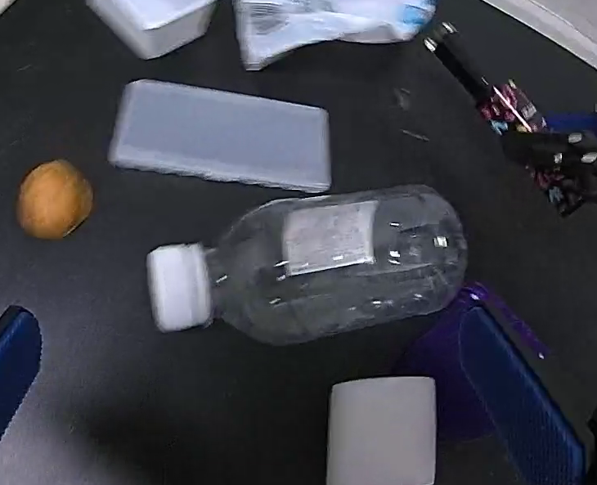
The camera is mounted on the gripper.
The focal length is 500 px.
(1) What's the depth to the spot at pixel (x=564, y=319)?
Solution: Roughly 275 mm.
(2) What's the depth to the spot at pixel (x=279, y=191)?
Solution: Roughly 255 mm.
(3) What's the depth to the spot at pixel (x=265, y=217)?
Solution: Roughly 198 mm.
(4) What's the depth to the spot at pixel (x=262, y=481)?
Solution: Roughly 200 mm.
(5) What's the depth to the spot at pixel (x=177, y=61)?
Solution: Roughly 270 mm.
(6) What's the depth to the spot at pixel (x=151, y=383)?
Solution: Roughly 203 mm.
